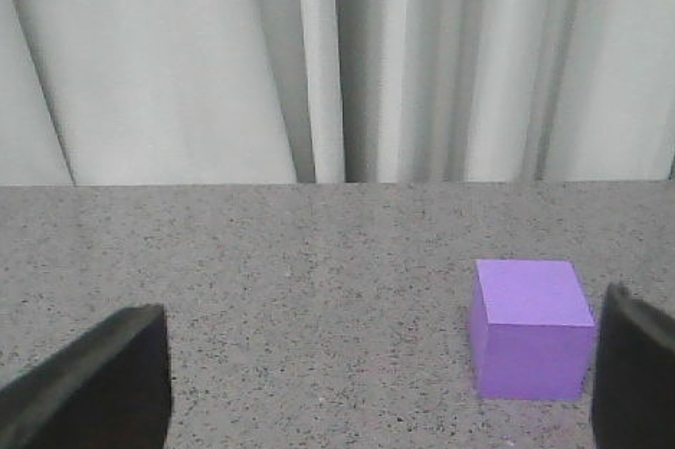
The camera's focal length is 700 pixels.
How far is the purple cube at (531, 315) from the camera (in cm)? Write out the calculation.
Real size ~ 8.2 cm
Edges: (530, 397), (533, 261)
Size in the image = sqrt((533 - 530)**2 + (397 - 261)**2) = 136 px
Depth = focal length * real size / size in the image = 700 * 8.2 / 136 = 42.2 cm
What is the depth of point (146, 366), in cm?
9.6
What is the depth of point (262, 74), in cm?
59.7
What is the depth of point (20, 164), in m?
0.614
